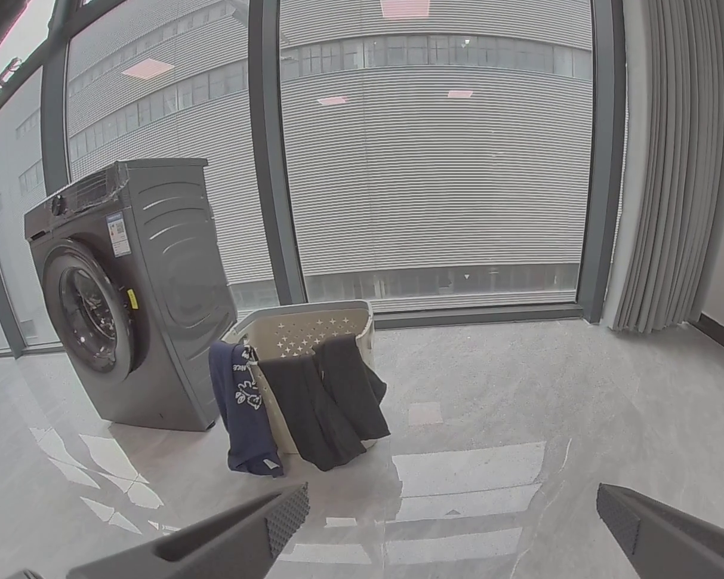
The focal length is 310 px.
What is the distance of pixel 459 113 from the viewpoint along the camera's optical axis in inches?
48.65

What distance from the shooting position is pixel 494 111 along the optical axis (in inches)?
47.51

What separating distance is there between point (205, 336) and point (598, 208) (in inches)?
66.38

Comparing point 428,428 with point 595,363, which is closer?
point 428,428

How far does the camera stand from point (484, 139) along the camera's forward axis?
125.3 centimetres

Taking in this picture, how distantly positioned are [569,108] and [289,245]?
4.690 feet

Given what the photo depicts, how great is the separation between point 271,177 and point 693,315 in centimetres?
214.8

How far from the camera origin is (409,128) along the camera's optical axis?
129.5 cm

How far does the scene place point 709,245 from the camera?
0.916 metres

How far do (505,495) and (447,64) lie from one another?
1585mm

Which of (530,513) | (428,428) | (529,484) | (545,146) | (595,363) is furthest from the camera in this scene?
(545,146)

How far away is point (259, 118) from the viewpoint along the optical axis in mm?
1220

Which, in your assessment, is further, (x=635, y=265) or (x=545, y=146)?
(x=545, y=146)

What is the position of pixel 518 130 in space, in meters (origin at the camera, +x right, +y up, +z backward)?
(0.655, 0.738, -1.209)

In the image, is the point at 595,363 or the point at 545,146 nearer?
the point at 595,363

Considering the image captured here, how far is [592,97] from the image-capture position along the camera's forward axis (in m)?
1.084

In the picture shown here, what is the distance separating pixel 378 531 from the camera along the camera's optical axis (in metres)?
0.555

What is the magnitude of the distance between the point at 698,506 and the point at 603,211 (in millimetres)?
1221

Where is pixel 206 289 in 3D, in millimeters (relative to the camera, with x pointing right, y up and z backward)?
(-536, 9, -1065)

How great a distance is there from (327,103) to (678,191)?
1546 millimetres

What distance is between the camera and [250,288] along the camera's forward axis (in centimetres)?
161.3

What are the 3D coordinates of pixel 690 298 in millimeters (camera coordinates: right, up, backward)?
(1595, 17, -994)

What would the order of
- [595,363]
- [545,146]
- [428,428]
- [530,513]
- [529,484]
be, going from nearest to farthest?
[530,513] → [529,484] → [428,428] → [595,363] → [545,146]
